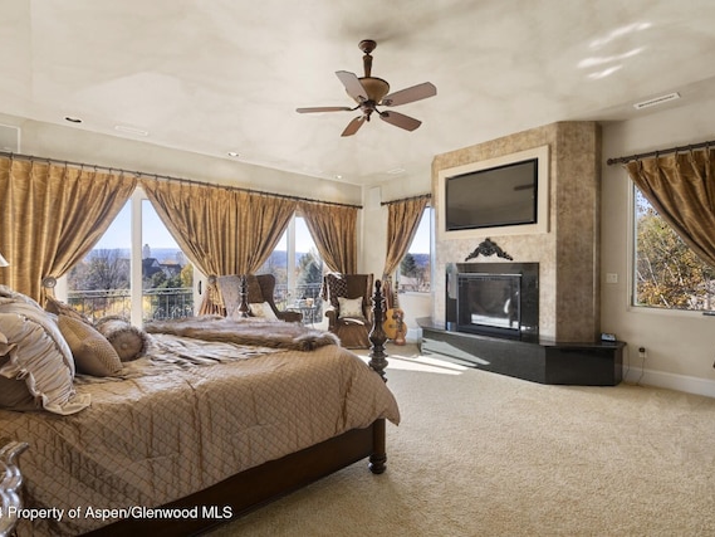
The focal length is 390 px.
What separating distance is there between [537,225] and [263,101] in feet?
10.9

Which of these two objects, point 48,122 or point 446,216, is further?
point 446,216

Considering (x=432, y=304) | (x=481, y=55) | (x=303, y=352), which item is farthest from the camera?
(x=432, y=304)

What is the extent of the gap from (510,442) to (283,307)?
4223mm

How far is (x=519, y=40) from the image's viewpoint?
9.32 ft

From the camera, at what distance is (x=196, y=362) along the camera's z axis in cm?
207

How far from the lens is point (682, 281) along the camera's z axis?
12.8 feet

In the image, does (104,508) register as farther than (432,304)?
No

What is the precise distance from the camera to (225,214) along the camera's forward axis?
535 centimetres

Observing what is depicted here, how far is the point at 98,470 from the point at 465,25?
10.5 ft

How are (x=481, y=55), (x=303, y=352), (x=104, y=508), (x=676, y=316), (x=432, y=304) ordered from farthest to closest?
(x=432, y=304)
(x=676, y=316)
(x=481, y=55)
(x=303, y=352)
(x=104, y=508)

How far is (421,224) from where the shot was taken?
6268mm

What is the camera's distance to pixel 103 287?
456 cm

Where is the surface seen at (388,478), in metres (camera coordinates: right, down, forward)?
(0.19, 1.25, 2.31)

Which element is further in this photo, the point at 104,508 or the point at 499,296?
the point at 499,296

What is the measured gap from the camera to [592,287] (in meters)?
4.26

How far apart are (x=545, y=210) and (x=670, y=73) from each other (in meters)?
1.61

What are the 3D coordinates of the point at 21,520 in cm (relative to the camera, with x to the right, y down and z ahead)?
(-109, 81, 125)

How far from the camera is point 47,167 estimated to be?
4.04 m

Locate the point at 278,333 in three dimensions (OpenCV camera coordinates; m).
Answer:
(-0.54, 0.44, 2.62)

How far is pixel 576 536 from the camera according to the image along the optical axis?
6.00 ft

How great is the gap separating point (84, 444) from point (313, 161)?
4805mm

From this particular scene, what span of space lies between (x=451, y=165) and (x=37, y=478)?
514 centimetres
